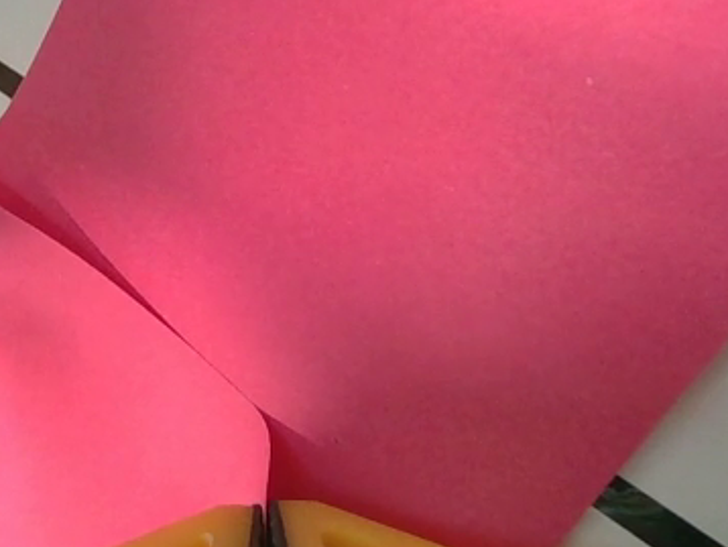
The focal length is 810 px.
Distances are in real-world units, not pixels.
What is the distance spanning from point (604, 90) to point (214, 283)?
50 millimetres

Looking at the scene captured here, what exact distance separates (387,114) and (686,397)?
0.138ft

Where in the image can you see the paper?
[478,118]

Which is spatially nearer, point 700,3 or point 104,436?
point 700,3

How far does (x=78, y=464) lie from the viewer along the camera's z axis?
0.355 ft

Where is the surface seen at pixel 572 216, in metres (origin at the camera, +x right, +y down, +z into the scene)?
(0.021, -0.006, 0.084)

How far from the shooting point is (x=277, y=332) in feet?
0.316

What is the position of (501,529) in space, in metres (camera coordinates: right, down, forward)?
(0.014, 0.027, 0.087)

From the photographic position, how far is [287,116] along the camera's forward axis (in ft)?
0.317

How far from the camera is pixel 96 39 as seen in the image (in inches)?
4.32

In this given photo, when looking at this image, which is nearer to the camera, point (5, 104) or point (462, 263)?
point (462, 263)

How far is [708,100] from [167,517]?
0.256ft

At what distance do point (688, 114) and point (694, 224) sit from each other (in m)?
0.010

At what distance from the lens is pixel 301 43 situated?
9.6cm

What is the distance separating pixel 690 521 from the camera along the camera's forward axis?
0.080 metres

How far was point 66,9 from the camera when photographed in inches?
4.43

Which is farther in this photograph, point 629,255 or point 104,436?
point 104,436

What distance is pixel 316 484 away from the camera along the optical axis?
95 millimetres
